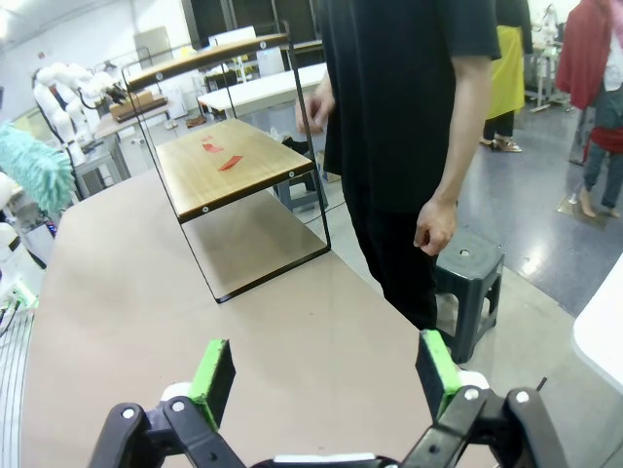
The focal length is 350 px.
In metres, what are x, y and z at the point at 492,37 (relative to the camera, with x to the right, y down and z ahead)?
(0.286, -0.326, 0.437)

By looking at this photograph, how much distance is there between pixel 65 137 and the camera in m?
1.863

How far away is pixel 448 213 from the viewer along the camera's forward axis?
59.9 centimetres

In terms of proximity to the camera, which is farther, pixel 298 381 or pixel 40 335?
pixel 40 335

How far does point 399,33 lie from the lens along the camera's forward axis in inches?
19.55

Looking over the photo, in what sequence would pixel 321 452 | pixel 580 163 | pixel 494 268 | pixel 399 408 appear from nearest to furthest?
pixel 321 452, pixel 399 408, pixel 494 268, pixel 580 163

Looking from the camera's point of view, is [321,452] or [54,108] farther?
[54,108]

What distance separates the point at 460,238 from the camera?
1215 mm

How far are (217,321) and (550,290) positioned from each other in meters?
1.516

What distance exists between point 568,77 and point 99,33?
6307 millimetres

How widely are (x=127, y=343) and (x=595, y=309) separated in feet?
2.280

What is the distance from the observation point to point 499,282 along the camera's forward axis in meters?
1.192

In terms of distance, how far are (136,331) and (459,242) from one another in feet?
3.559

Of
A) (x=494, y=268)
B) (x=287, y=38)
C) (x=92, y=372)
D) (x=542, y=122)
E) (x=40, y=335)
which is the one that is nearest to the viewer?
(x=287, y=38)

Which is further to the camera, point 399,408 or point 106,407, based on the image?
point 106,407

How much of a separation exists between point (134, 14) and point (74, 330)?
636.9cm

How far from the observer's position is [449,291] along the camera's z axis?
1143mm

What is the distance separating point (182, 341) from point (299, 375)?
18.7 cm

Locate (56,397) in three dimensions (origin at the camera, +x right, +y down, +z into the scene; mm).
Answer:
(-393, 237, 402)

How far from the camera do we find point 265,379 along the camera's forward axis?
40.3 cm

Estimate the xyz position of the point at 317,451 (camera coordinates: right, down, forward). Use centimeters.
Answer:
(0.7, 21.5, 31.9)

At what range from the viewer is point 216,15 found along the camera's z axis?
6.009 metres

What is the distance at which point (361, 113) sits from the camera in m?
0.659
